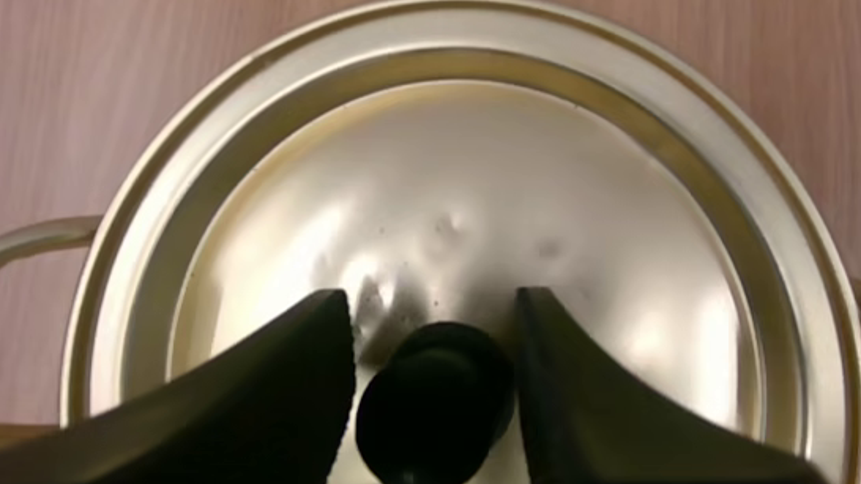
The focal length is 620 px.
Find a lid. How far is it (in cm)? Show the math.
Pixel: (420, 101)
Edges: (122, 190), (844, 274)
Size in the image = sqrt((844 - 122)**2 + (274 - 190)**2) = 727 px
Physical size ~ 15.8 cm
Depth = focal length * physical size / size in the image = 620 * 15.8 / 727 = 13.5 cm
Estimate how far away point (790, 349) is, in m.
0.126
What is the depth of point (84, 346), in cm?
13.3
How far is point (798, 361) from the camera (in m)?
0.125
